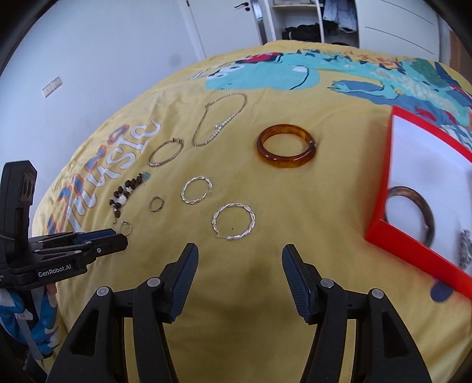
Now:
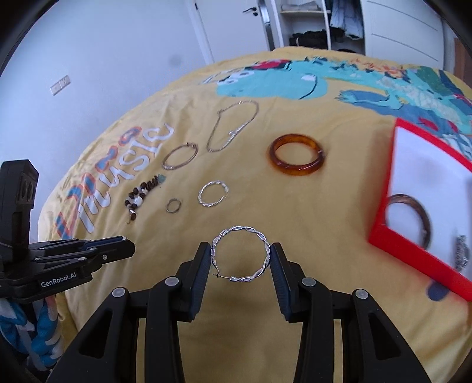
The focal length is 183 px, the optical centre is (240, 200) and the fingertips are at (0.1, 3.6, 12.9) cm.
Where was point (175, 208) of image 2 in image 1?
[158, 206]
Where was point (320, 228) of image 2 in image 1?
[311, 224]
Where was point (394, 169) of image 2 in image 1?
[392, 160]
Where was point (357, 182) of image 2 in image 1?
[353, 173]
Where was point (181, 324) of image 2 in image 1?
[166, 325]
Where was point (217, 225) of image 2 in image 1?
[200, 224]
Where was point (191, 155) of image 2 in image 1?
[177, 151]
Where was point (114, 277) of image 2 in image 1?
[99, 277]
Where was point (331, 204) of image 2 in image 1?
[324, 198]
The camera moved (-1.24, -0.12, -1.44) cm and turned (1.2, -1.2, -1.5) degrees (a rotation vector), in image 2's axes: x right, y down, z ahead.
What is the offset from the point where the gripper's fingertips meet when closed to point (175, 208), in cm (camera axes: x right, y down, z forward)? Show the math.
Match in image 1: (158, 206)
Lens distortion: too large to triangulate
Depth ≈ 22.0 cm
Right of the camera ≈ -8.2 cm
Down from the camera ≈ 1.0 cm
From the fingertips = (right, down, depth) - fingertips = (-8.2, 1.0, 22.0) - (0.1, 3.6, 12.9) = (-8.3, -2.6, 9.1) cm
Between the fingers? no
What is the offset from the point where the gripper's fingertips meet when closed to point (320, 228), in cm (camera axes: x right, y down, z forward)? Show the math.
Match in image 1: (311, 224)
Lens distortion: small
Corrected for the turn = (311, 224) rotated by (-1.2, 1.2, 1.5) degrees = (315, 230)
Shift in x = 315 - 320 = -5 px, too small to triangulate
Depth ≈ 16.2 cm
Right of the camera ≈ 7.7 cm
Down from the camera ≈ 2.7 cm
From the fingertips = (right, down, depth) - fingertips = (7.7, 2.7, 16.2) - (0.1, 3.6, 12.9) = (7.6, -0.9, 3.3) cm
Between the fingers? no
